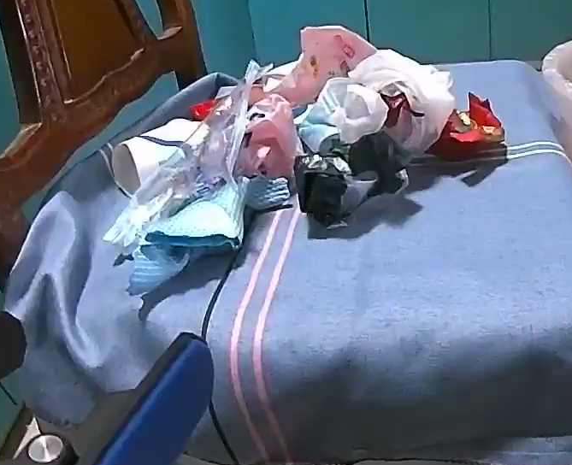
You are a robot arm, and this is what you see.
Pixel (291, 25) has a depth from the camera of 1753mm.
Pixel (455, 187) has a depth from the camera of 358mm.
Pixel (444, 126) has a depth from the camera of 361mm.
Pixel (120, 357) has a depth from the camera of 315mm.
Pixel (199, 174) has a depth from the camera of 361mm.
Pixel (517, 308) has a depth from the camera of 252mm.
